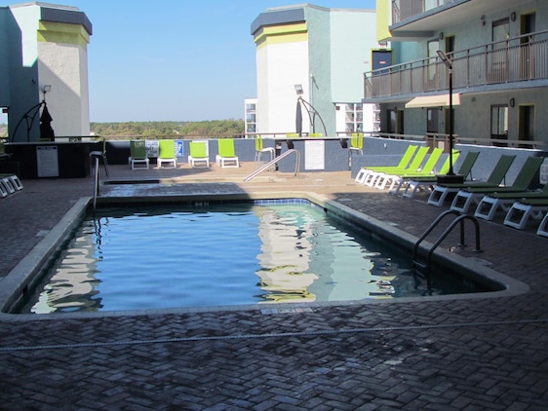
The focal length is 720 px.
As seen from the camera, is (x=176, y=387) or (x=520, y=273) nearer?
(x=176, y=387)

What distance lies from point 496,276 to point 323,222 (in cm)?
669

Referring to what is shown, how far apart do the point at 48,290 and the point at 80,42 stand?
87.0 feet

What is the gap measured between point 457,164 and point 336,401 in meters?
14.6

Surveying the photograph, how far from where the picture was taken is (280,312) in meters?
6.59

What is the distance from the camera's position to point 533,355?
5296 mm

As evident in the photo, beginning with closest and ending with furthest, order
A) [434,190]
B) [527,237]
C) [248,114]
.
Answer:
[527,237], [434,190], [248,114]

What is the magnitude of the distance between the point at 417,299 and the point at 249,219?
8.21 metres

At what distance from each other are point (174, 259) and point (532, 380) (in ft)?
22.4

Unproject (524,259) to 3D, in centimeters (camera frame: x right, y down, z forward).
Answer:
(310, 67, 897)

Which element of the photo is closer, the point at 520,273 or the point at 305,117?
the point at 520,273

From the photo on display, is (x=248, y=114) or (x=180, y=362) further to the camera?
(x=248, y=114)

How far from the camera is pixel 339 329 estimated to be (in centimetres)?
605

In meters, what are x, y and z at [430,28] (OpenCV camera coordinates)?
(5.93, -6.70, 27.36)

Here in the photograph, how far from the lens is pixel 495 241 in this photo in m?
10.3

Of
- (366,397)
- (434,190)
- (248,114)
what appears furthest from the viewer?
(248,114)

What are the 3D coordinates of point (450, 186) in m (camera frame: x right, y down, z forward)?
(3.51, -0.38, 14.44)

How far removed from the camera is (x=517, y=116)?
69.4 feet

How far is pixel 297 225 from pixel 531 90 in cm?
923

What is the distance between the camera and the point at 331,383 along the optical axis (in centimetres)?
483

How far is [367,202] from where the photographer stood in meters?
15.5

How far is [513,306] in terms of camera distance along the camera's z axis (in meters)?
6.74

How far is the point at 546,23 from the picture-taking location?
19.6 metres
